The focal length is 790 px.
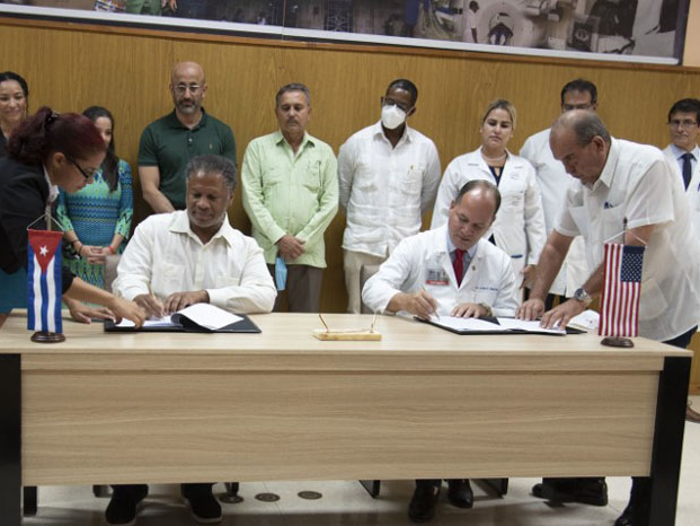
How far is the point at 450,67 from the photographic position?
5101 millimetres

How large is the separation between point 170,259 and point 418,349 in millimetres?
1122

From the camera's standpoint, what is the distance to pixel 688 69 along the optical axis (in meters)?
5.33

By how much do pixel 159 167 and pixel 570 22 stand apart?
290 cm

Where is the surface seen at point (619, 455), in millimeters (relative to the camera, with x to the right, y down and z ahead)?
(872, 622, 2562)

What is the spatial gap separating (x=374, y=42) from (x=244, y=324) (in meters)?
2.94

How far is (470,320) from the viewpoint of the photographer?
116 inches

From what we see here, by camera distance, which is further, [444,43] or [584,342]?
[444,43]

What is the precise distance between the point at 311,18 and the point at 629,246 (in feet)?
9.63

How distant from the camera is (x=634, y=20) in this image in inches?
210

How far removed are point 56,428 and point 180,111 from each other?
256 centimetres

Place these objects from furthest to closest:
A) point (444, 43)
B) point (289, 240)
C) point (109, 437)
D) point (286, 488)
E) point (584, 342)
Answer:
point (444, 43) > point (289, 240) > point (286, 488) > point (584, 342) > point (109, 437)

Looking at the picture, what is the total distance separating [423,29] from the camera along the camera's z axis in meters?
5.08

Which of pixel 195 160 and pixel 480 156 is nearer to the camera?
pixel 195 160

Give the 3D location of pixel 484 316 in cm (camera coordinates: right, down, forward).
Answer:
(52, 21, 306)

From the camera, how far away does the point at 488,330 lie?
2.70 m

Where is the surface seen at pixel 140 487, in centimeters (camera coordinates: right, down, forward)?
(-79, 84, 295)

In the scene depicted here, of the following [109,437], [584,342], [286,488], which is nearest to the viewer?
[109,437]

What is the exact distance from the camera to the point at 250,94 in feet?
15.9

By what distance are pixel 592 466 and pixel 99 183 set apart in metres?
2.94

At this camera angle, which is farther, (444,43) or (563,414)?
(444,43)

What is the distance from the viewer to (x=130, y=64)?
4670 mm

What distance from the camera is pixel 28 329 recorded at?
2221 millimetres
